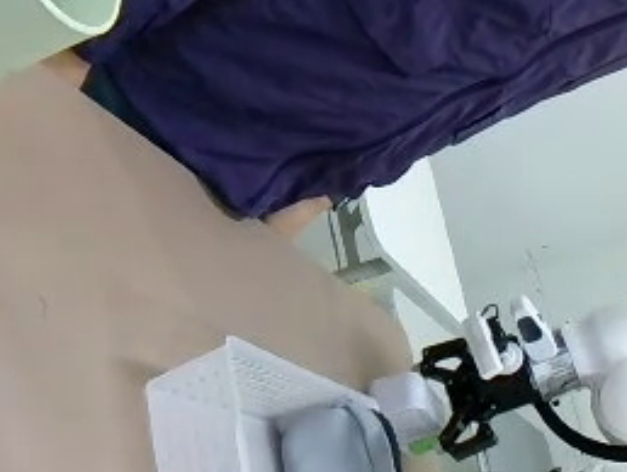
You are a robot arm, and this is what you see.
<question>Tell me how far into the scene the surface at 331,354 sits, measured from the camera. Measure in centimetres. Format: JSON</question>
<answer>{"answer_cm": 95.6}</answer>
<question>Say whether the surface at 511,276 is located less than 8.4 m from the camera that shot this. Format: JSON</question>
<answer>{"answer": true}</answer>
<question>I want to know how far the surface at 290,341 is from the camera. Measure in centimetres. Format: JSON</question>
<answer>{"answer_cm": 86.4}</answer>
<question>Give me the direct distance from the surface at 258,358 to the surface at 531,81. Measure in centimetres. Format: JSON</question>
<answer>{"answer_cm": 35.4}</answer>
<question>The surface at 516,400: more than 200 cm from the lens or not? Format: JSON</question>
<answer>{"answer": false}</answer>
